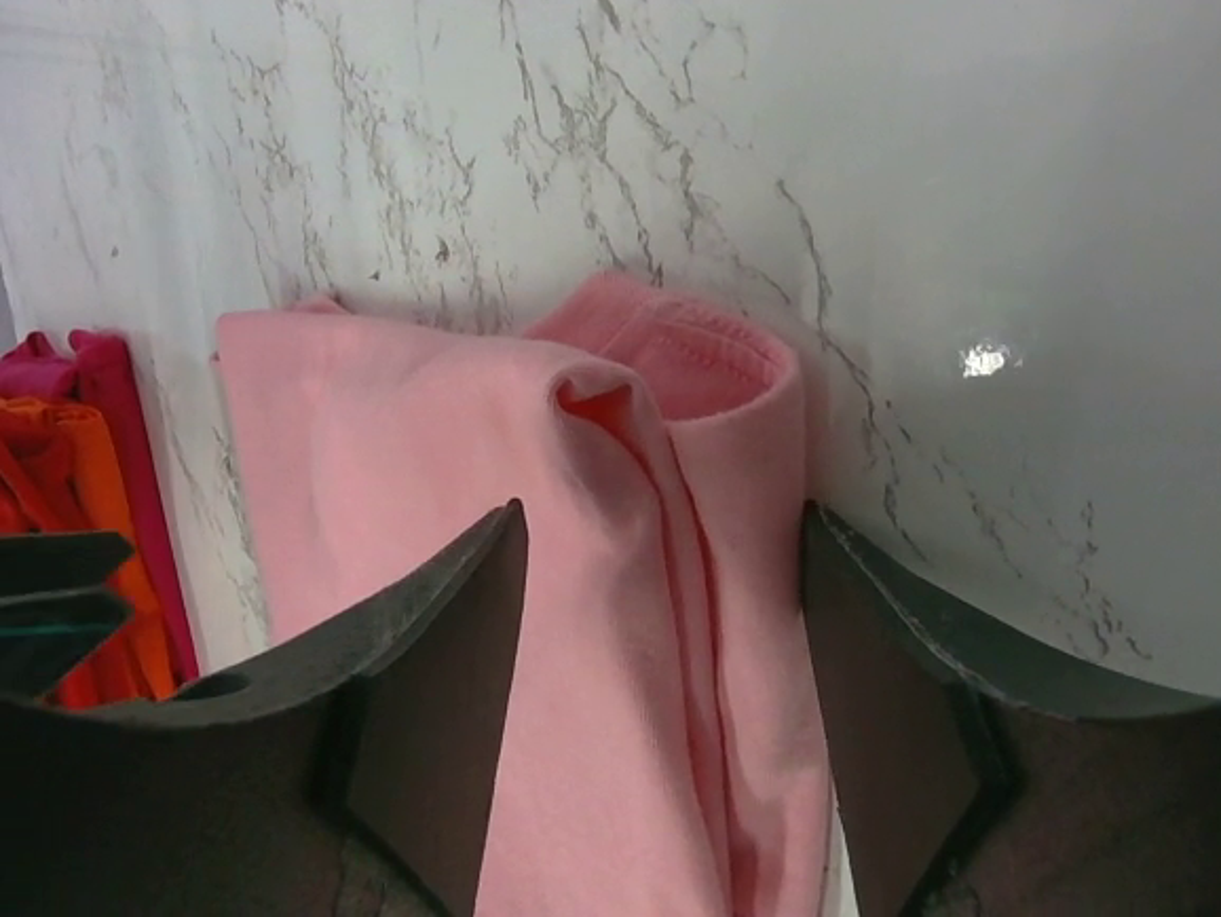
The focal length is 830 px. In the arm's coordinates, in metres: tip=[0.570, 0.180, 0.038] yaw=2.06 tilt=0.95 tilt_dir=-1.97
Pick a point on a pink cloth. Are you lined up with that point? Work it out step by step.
Pink cloth: pixel (664, 784)
Where the gripper would land, going straight down: (661, 527)
Offset right in the image: about 0.004 m
Offset up in the image: about -0.048 m
Image right, in the arm's axes = (cos(yaw), sin(yaw)) = (cos(2.06), sin(2.06)) = (-0.470, 0.883)
Image up, in the arm's axes = (-sin(yaw), cos(yaw)) = (-0.883, -0.470)
Move = offset right * image right + offset up * image up = 0.004 * (-0.470, 0.883) + (-0.048) * (-0.883, -0.470) = (0.041, 0.026) m
Target = tip + move = (0.570, 0.180) + (0.041, 0.026) = (0.611, 0.206) m
Distance to move = sqrt(0.041^2 + 0.026^2) = 0.049 m
Lined up (within 0.02 m)? 0.049 >= 0.02, so no
